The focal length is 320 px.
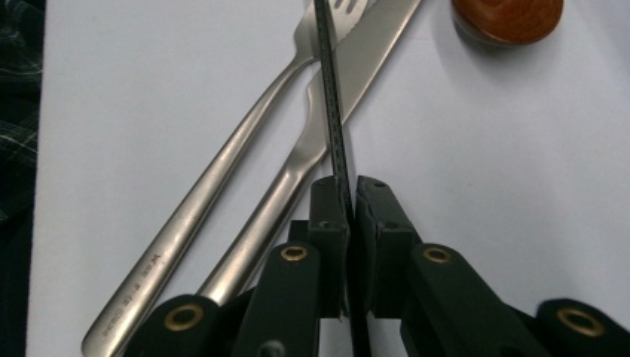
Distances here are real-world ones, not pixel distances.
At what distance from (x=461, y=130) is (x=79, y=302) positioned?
0.478 ft

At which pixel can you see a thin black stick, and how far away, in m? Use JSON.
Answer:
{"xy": [330, 95], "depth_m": 0.123}

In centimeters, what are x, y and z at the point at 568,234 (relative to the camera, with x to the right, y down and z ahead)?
(8.4, 1.8, 10.6)

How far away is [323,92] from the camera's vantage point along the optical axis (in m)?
0.127

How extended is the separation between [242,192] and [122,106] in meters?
0.064

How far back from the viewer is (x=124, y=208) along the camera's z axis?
0.116m

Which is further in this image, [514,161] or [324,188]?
[514,161]

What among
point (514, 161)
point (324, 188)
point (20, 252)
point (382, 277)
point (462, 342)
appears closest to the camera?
point (462, 342)

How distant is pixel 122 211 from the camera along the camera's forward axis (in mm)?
116

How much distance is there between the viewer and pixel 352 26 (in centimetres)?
13.7

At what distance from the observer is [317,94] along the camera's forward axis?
0.418ft

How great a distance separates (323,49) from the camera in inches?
5.13

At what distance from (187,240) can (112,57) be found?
90mm

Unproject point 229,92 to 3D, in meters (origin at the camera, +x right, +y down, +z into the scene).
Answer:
(-0.034, -0.034, 0.130)

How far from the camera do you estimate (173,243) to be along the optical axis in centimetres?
11.0

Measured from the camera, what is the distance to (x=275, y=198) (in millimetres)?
114

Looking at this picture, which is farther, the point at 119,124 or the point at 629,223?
the point at 119,124

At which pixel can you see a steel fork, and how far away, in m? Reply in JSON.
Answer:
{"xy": [222, 171], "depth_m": 0.118}

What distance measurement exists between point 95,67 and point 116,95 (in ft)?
0.062
